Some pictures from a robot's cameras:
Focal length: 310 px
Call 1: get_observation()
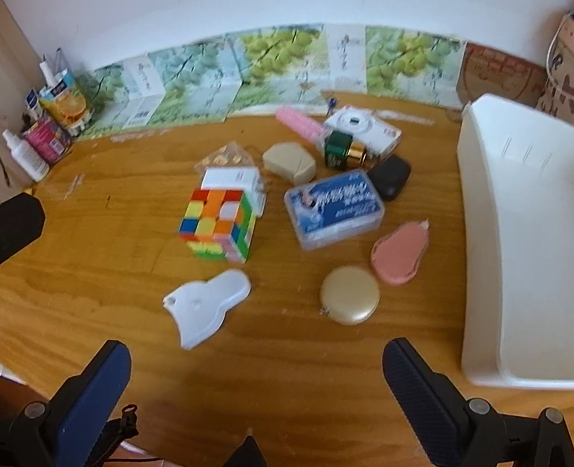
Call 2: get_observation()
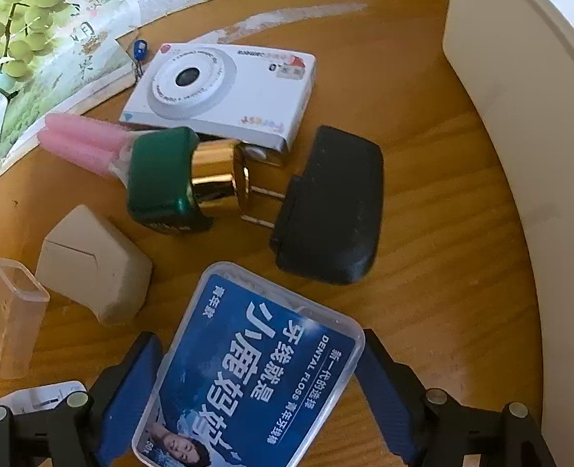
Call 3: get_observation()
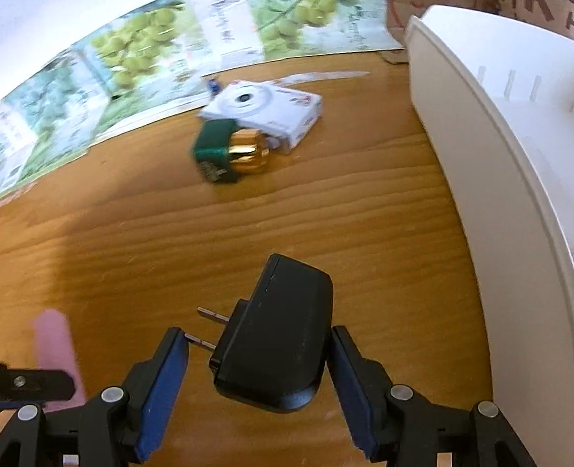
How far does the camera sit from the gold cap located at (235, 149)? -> 201mm
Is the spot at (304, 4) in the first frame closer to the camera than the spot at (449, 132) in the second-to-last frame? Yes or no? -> No
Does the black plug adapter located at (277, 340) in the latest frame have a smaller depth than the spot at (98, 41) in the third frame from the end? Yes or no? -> Yes
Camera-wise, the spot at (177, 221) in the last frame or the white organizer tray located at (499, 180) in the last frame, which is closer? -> The white organizer tray located at (499, 180) in the last frame
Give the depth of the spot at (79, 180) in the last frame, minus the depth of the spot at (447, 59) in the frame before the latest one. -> 131mm
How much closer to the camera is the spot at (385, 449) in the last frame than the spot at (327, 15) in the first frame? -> 302mm
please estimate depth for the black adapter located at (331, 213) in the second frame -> 108mm
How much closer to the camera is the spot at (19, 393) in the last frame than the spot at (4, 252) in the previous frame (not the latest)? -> 57mm
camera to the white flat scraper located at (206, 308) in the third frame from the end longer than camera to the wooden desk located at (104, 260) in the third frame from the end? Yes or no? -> No
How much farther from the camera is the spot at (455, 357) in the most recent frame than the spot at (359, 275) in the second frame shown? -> 41mm
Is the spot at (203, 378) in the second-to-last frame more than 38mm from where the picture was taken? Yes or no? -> Yes
